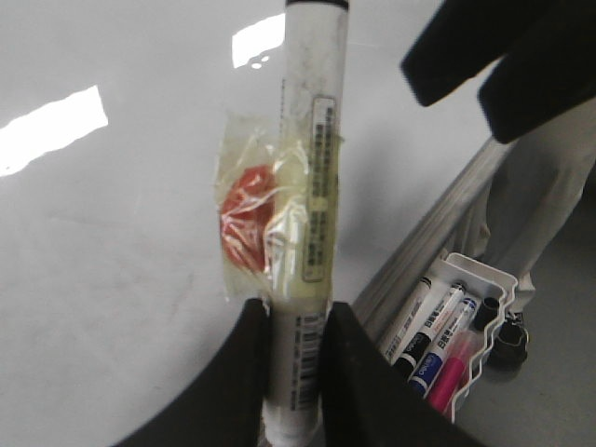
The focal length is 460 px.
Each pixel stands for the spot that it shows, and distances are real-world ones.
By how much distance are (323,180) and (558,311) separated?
1.363 meters

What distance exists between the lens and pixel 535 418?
1023 millimetres

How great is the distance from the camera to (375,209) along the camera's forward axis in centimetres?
25.9

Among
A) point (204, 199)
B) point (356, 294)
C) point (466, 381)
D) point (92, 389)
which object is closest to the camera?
point (92, 389)

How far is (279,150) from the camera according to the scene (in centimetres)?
10.0

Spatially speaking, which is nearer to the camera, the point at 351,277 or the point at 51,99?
the point at 51,99

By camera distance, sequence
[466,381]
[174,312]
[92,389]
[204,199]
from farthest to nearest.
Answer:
[466,381], [204,199], [174,312], [92,389]

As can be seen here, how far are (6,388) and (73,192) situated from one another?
0.069m

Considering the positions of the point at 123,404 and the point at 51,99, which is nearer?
the point at 123,404

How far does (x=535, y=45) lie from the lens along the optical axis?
12.7 centimetres

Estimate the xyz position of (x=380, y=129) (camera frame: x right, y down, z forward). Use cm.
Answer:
(5.2, -4.7, 28.9)

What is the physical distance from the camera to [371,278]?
23.5 cm

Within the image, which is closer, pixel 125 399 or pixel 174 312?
pixel 125 399

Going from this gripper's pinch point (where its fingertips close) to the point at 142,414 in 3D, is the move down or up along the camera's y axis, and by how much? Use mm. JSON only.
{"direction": "down", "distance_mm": 36}

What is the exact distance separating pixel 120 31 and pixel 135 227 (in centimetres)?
9.6

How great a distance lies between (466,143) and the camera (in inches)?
13.30

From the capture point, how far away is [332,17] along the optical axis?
3.58 inches

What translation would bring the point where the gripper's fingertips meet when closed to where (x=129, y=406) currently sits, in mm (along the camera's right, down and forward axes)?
(-55, 33, 36)

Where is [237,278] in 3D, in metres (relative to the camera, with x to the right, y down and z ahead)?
(-0.015, 0.018, 0.113)

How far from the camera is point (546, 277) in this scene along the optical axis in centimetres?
132.6

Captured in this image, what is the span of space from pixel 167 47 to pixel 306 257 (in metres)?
0.167

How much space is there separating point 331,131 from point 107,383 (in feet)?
0.382

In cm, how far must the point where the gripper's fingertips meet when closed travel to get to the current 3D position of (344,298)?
10.9

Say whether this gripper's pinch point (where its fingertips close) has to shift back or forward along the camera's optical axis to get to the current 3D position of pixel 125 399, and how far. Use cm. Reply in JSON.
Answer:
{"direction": "forward", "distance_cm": 3.6}

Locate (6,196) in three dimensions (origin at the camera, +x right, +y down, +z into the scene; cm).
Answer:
(-10.0, -0.3, 16.0)

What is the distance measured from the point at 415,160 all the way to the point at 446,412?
200 mm

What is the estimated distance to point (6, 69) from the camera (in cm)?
17.7
